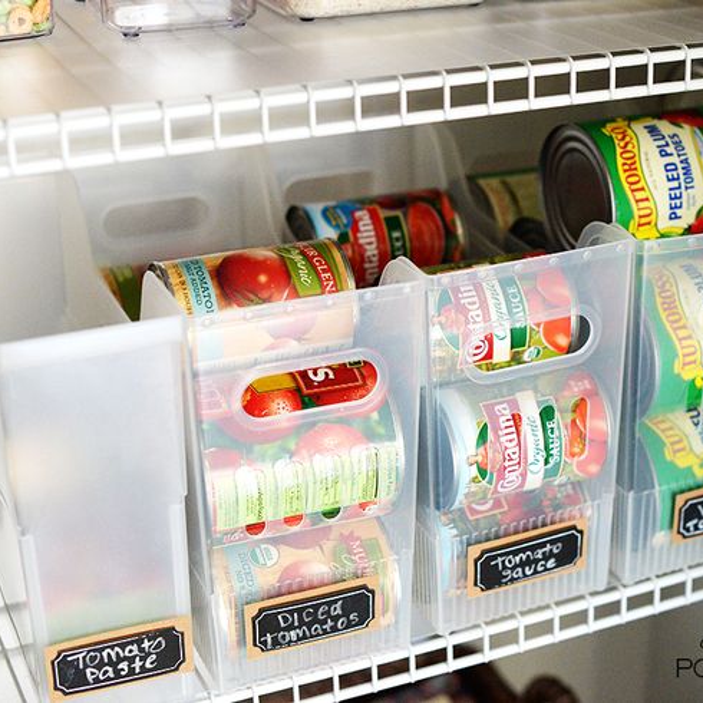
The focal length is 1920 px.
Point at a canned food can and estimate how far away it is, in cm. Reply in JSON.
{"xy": [653, 174], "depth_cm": 127.4}
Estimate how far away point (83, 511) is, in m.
1.126
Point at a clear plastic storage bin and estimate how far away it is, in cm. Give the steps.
Pixel: (297, 446)
Edges: (246, 154), (323, 662)
Span in pixels = sqrt((323 - 246)^2 + (662 - 154)^2) = 514 px
Actual span: about 31.7 cm
Depth = focal length * actual span / span in pixels = 1920 * 31.7 / 514 = 118.4 cm
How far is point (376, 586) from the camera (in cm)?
121.5
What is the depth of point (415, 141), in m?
1.467
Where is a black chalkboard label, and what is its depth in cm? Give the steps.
Pixel: (119, 657)
Edges: (49, 675), (190, 640)
Span in pixels = sqrt((190 - 49)^2 + (675 - 640)^2) = 145 px
Actual span: about 8.7 cm
Depth = focal length * actual span / span in pixels = 1920 * 8.7 / 145 = 115.2 cm
